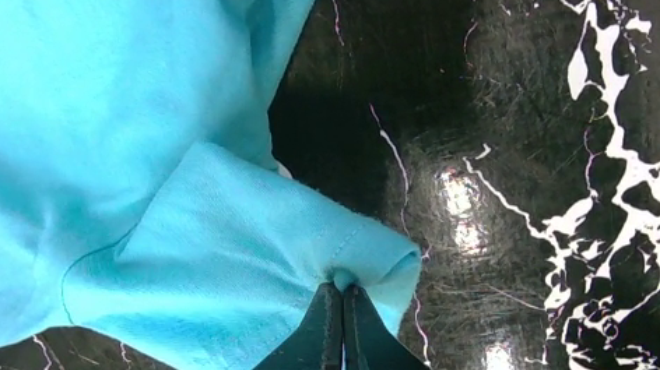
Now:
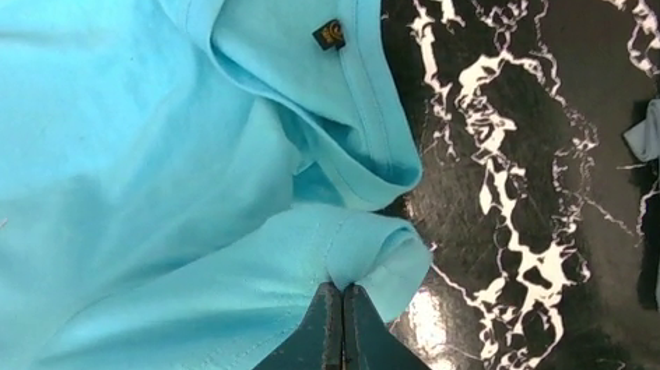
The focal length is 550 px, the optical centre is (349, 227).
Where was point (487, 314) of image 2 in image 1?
[559, 250]
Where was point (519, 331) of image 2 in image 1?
[605, 274]
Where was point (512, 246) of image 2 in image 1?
[612, 150]
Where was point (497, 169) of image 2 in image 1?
[603, 22]
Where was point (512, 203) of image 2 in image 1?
[621, 80]
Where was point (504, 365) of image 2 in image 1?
[576, 317]
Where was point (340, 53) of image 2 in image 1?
out of view
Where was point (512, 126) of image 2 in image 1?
out of view
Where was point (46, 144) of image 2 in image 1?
out of view
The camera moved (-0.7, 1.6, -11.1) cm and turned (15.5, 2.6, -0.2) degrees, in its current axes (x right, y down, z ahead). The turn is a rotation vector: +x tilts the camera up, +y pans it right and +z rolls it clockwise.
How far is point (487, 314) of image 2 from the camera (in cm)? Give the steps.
Match in image 1: (559, 250)
Lens distortion: small
Corrected for the turn = (559, 250) rotated by (-15.5, -2.6, 0.2) degrees = (540, 404)
Disparity in y = 404 − 314 = 90 px
Pixels from centre = 404 − 227 = 177 px
Depth = (focal length × move down − pixels from centre × move ahead) / disparity = (550 × 1.6 − 177 × (-11.1)) / 90 = (880 − (-1964.7)) / 90 = 2844.7 / 90 = 31.6 cm
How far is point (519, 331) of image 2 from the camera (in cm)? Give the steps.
Match in image 1: (605, 274)
Lens distortion: small
Corrected for the turn = (605, 274) rotated by (-15.5, -2.6, 0.2) degrees = (589, 430)
Disparity in y = 430 − 331 = 99 px
Pixels from centre = 430 − 227 = 203 px
Depth = (focal length × move down − pixels from centre × move ahead) / disparity = (550 × 1.6 − 203 × (-11.1)) / 99 = (880 − (-2253.3)) / 99 = 3133.3 / 99 = 31.6 cm
